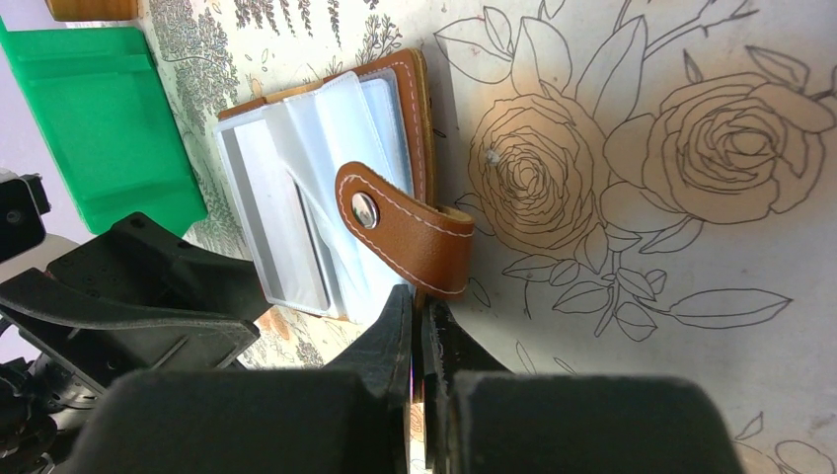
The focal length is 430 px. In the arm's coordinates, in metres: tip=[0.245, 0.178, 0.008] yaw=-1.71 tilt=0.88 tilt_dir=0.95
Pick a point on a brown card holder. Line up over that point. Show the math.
Brown card holder: at (419, 237)
Spot straight below the gripper: (430, 288)
Error right in the picture ≈ 0.016 m (measured in the arm's xy plane; from this camera angle, the point appears left of the landing spot)
Error up in the picture ≈ 0.035 m
Picture right, in the arm's axes = (cos(yaw), sin(yaw)) = (cos(-1.71), sin(-1.71)) = (-0.139, -0.990)
Picture up, in the arm's axes = (-sin(yaw), cos(yaw)) = (0.990, -0.139)
Move = error right × picture right + error up × picture up = 0.016 × (-0.139, -0.990) + 0.035 × (0.990, -0.139) = (0.032, -0.021) m
New position = tip + move = (0.245, 0.178) + (0.032, -0.021) = (0.277, 0.157) m
Distance to move = √(0.032² + (-0.021)²) = 0.038 m
Lined up to begin with (within 0.02 m)? 0.038 ≥ 0.02, so no
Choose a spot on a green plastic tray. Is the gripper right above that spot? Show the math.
Green plastic tray: at (85, 73)
Spot straight below the gripper: (430, 288)
Error right in the picture ≈ -0.288 m
Error up in the picture ≈ 0.051 m
Picture right, in the arm's axes = (cos(yaw), sin(yaw)) = (cos(-1.71), sin(-1.71)) = (-0.139, -0.990)
Picture up, in the arm's axes = (-sin(yaw), cos(yaw)) = (0.990, -0.139)
Move = error right × picture right + error up × picture up = -0.288 × (-0.139, -0.990) + 0.051 × (0.990, -0.139) = (0.091, 0.278) m
New position = tip + move = (0.245, 0.178) + (0.091, 0.278) = (0.336, 0.456) m
Distance to move = √(0.091² + 0.278²) = 0.293 m
Lined up (within 0.02 m)? 0.293 ≥ 0.02, so no
